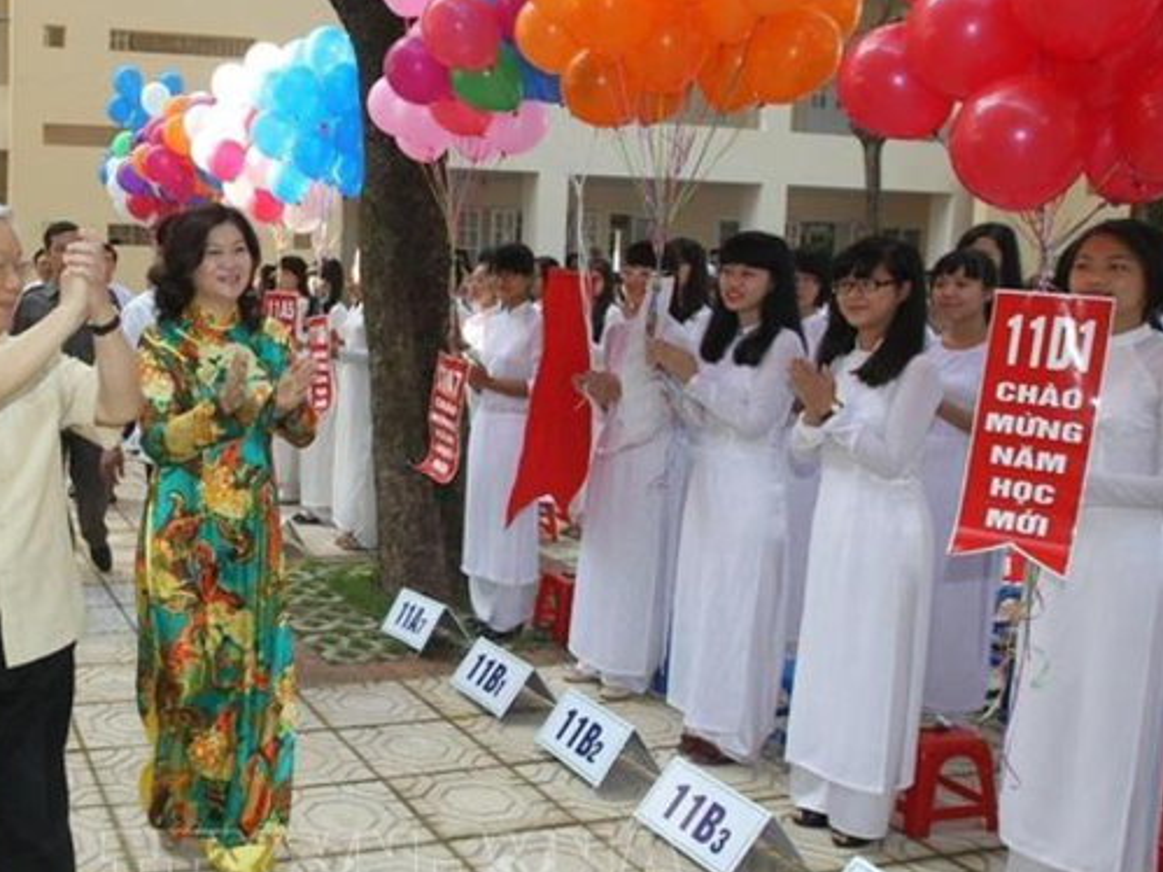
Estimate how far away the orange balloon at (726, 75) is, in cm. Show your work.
Endpoints: (726, 44), (726, 115)
True size ≈ 23.2 cm
Size in pixels = 115 - 44 = 71 px
Focal length ≈ 1390 px
Depth = focal length × true size / size in pixels = 1390 × 23.2 / 71 = 454.2 cm
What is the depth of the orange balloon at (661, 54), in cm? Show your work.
Endpoints: (626, 58), (707, 58)
True size ≈ 25.3 cm
Size in pixels = 707 - 626 = 81 px
Depth = focal length × true size / size in pixels = 1390 × 25.3 / 81 = 434.2 cm
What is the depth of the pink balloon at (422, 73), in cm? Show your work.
Endpoints: (395, 43), (444, 99)
True size ≈ 27.6 cm
Size in pixels = √((444 - 395)² + (99 - 43)²) = 74 px
Depth = focal length × true size / size in pixels = 1390 × 27.6 / 74 = 518.4 cm
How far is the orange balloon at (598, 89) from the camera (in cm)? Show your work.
Endpoints: (598, 55), (598, 128)
True size ≈ 24.5 cm
Size in pixels = 128 - 55 = 73 px
Depth = focal length × true size / size in pixels = 1390 × 24.5 / 73 = 466.5 cm
